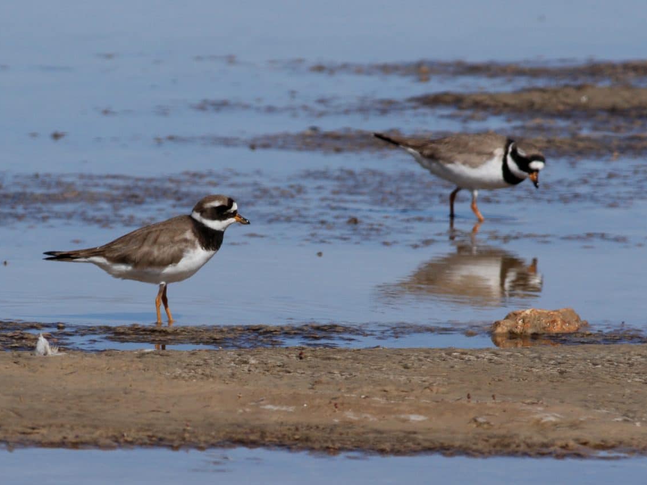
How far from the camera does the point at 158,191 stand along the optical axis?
2937cm

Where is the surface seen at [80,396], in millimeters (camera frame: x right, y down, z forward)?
(-1307, 829, 14805)

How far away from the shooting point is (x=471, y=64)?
5025cm

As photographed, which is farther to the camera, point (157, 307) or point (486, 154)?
point (486, 154)

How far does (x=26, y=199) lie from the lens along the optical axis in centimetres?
2831

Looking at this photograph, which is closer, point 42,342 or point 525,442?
point 525,442

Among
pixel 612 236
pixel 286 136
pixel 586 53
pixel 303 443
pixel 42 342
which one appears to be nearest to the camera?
pixel 303 443

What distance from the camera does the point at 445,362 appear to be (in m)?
16.7

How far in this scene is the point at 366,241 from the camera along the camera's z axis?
25.7m

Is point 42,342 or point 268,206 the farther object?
point 268,206

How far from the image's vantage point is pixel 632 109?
4188 cm

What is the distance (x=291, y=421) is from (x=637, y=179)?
59.6ft

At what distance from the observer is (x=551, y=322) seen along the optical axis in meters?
19.0

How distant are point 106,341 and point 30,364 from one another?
2327 mm

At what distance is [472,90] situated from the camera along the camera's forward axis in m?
45.0

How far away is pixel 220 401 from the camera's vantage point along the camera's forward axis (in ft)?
48.2

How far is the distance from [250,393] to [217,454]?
1.61m

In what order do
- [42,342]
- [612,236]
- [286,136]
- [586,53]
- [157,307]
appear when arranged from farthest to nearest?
[586,53] > [286,136] > [612,236] > [157,307] > [42,342]

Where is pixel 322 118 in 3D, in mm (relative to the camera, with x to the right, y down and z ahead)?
(-20, -1783, 39594)

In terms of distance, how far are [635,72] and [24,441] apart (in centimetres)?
3595

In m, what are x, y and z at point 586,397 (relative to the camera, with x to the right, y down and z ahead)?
(1.45, 0.85, 15.16)

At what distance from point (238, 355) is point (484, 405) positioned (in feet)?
8.54

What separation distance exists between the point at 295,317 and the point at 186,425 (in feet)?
19.4
